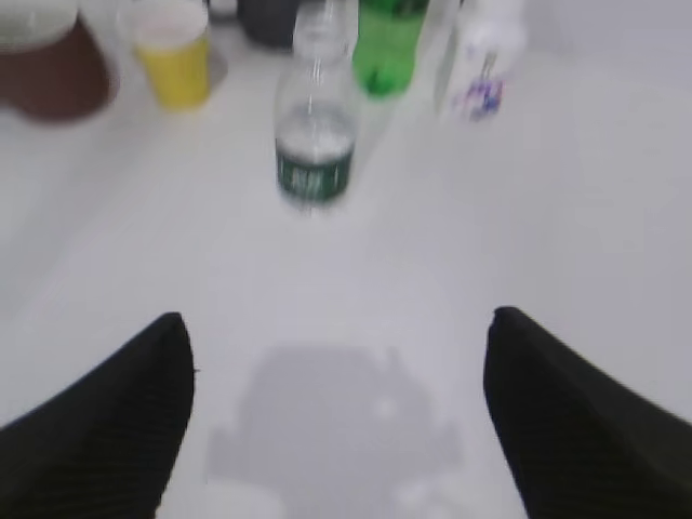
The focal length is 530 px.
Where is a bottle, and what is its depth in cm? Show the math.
Pixel: (316, 129)
Opposite edges: (276, 102), (354, 102)
Size in the image = 354 - 276 = 78 px
True size: about 4.9 cm
Depth = focal length * true size / size in the image = 530 * 4.9 / 78 = 33.3 cm
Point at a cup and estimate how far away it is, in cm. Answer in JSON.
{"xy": [167, 35], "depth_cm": 44.6}
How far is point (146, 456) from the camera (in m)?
0.10
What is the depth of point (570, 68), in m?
0.54
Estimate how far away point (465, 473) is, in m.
0.33
